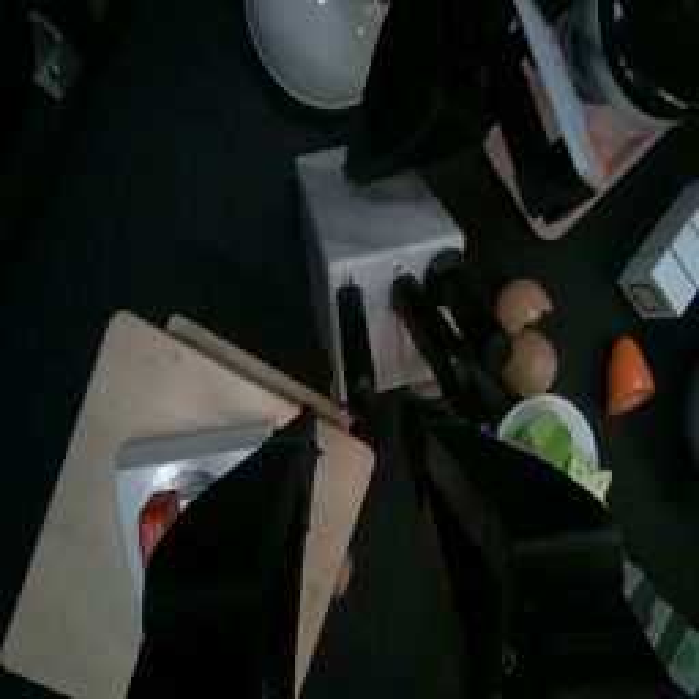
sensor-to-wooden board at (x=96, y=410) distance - 22.3 centimetres
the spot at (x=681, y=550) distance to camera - 40.6 centimetres
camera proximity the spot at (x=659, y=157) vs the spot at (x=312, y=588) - The spot at (x=312, y=588)
